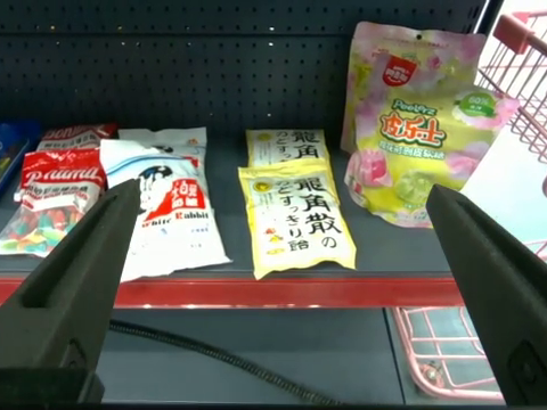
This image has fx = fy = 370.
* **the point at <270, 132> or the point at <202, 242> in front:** The point at <202, 242>
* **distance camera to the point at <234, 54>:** 21 inches
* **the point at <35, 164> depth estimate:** 20 inches
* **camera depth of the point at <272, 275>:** 17 inches
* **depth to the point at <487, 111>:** 16 inches
